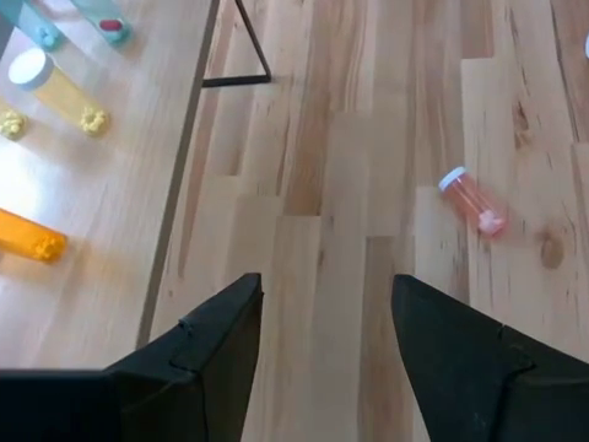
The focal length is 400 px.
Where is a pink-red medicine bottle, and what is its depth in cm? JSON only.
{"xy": [480, 210], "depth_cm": 34.5}
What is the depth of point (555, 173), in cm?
34.4
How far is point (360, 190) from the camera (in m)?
0.38
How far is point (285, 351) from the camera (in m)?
0.35
